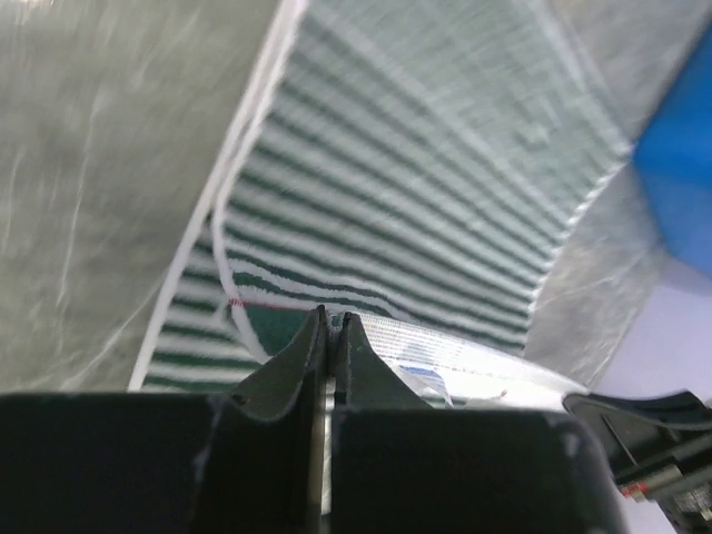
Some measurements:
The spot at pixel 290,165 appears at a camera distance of 23.8 centimeters.
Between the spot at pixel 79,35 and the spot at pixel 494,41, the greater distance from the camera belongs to the spot at pixel 494,41.
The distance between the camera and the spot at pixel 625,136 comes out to 46.0 centimeters.
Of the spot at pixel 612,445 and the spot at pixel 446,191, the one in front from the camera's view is the spot at pixel 446,191.
